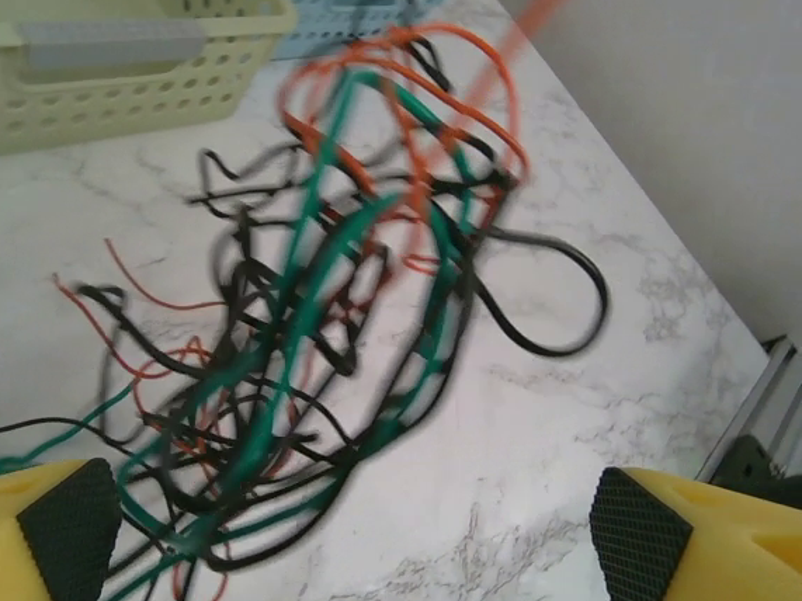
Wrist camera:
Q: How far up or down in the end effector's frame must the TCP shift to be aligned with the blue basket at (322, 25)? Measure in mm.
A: Go 68 mm up.
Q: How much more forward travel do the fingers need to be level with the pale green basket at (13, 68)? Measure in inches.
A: Approx. 6.5 in.
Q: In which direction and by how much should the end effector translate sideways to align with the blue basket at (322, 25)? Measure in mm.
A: Roughly 27 mm left.
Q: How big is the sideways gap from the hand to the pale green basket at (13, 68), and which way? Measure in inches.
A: About 5.4 in left.
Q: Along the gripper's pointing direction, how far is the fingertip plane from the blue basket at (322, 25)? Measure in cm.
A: Roughly 36.3 cm.
